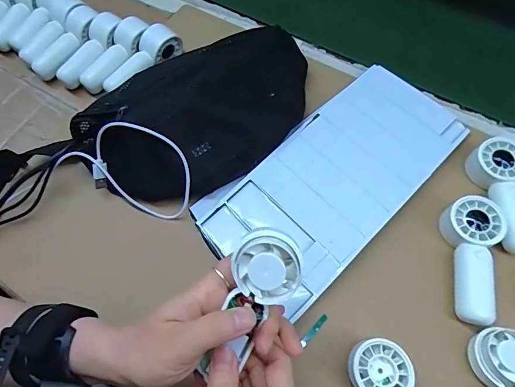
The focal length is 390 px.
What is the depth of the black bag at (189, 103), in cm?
41.0
